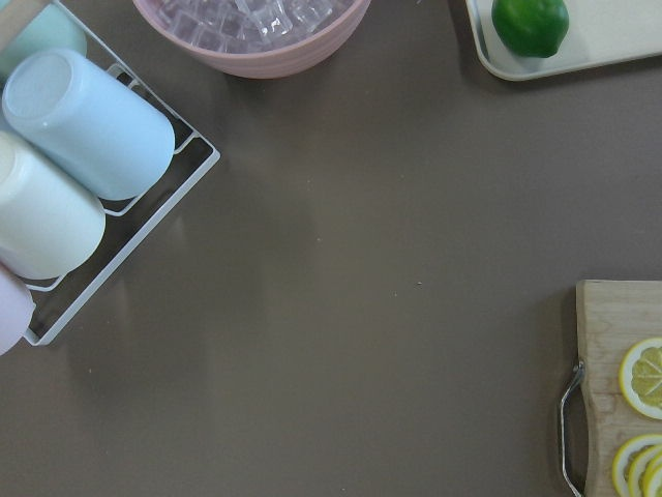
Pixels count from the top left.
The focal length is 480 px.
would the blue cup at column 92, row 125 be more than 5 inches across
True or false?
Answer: False.
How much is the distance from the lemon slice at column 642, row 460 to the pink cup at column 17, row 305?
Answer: 18 inches.
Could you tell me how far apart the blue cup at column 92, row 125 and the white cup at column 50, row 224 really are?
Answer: 3 inches.
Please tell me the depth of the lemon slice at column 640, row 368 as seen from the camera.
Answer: 14 inches.
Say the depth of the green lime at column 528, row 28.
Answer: 15 inches.
